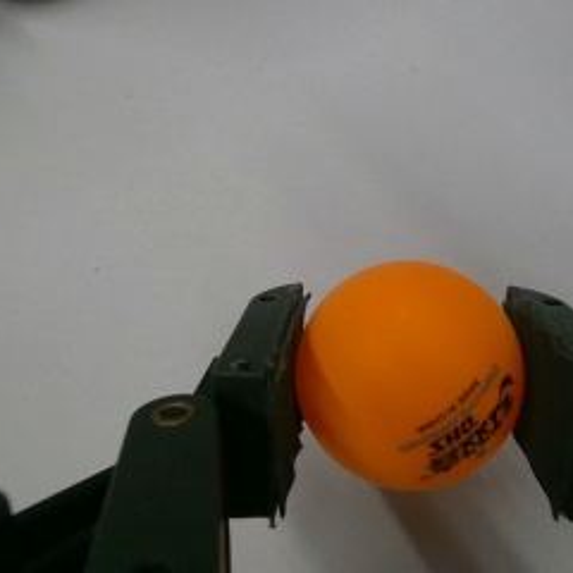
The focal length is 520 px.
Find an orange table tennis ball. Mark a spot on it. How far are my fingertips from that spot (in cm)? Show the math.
Where the fingertips would meet: pixel (393, 326), depth ~ 11.2 cm
Orange table tennis ball: pixel (411, 383), depth ~ 6.3 cm
Ahead = object depth - fingertip depth = 6.3 - 11.2 = -4.9 cm
Right of the fingertips ~ -0.2 cm
Down from the fingertips ~ 0.3 cm
Distance = sqrt(ahead**2 + right**2 + down**2) = sqrt((-4.9)**2 + (-0.2)**2 + 0.3**2) = 4.9 cm
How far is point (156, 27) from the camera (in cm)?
20.5
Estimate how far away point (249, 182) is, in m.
0.164
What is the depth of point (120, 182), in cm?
16.9
